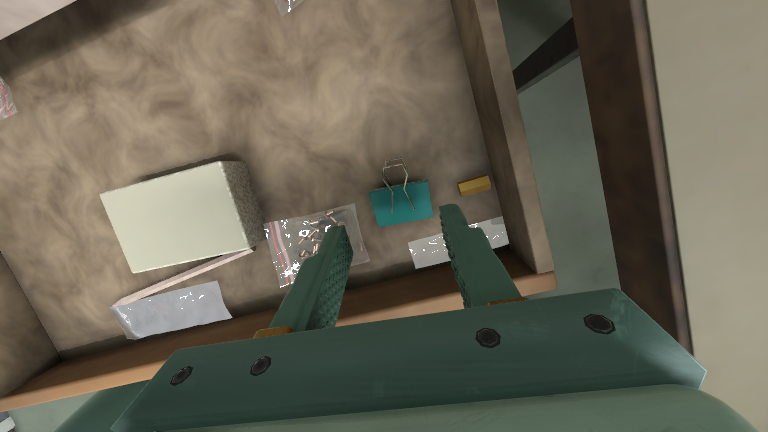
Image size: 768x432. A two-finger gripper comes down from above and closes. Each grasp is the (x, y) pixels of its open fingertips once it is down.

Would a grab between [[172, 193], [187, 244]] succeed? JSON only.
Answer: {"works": false, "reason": "too_narrow"}

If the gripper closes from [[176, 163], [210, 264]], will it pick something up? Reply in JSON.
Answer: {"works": true}

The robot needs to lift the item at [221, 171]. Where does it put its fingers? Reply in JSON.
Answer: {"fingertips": [[179, 160], [217, 264]]}

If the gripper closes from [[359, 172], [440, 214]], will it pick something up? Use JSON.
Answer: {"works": false, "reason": "slips"}

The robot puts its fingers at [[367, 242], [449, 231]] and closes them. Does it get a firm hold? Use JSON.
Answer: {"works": false, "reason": "misses"}

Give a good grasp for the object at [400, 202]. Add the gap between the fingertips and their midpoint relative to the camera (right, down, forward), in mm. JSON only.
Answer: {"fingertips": [[358, 207], [445, 191]], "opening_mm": 63, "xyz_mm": [12, -12, 193]}

